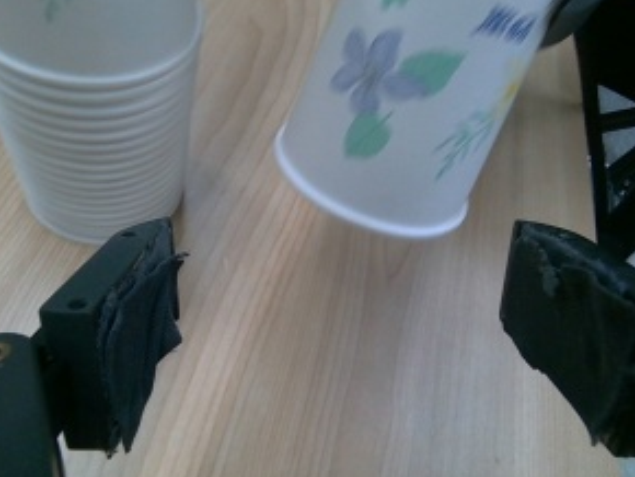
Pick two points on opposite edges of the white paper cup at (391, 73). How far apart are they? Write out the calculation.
Real span ~ 5.1 cm
Opposite edges: (320, 42), (503, 122)
Span in the image = sqrt((503 - 320)**2 + (122 - 42)**2) = 200 px
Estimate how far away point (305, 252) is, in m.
0.24
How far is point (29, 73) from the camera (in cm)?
13.3
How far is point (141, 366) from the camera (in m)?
0.08
